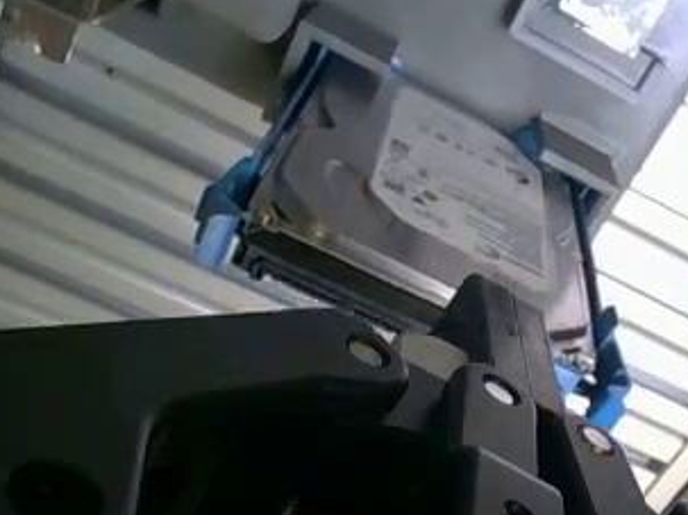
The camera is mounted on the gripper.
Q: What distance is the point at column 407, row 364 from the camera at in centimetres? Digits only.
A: 12.3
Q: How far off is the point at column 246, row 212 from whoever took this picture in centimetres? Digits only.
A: 22.3
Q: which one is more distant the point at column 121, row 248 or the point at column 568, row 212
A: point at column 121, row 248
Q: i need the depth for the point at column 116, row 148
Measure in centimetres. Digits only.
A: 38.5
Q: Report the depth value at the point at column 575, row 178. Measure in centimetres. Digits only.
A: 31.9
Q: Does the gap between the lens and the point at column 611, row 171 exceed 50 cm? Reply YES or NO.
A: NO
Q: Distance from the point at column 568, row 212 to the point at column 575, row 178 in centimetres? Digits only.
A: 1.8
